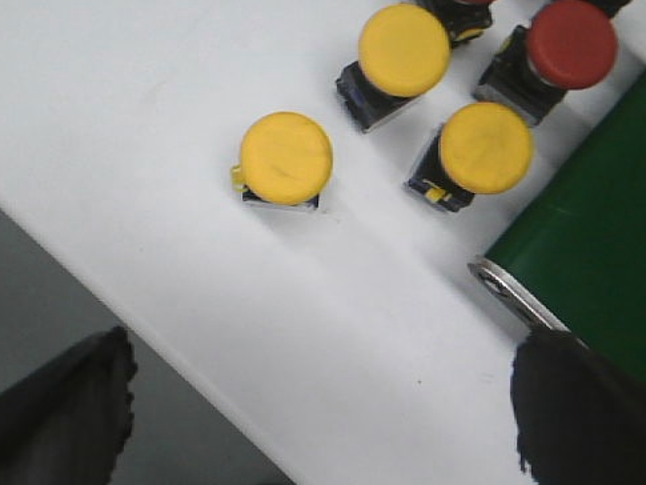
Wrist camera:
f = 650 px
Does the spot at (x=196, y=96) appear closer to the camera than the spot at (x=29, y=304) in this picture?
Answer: yep
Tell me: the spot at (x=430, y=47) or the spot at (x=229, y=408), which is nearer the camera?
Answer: spot at (x=430, y=47)
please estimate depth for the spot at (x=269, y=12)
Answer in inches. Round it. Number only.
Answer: 13
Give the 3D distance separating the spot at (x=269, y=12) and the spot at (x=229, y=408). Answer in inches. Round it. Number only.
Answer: 8
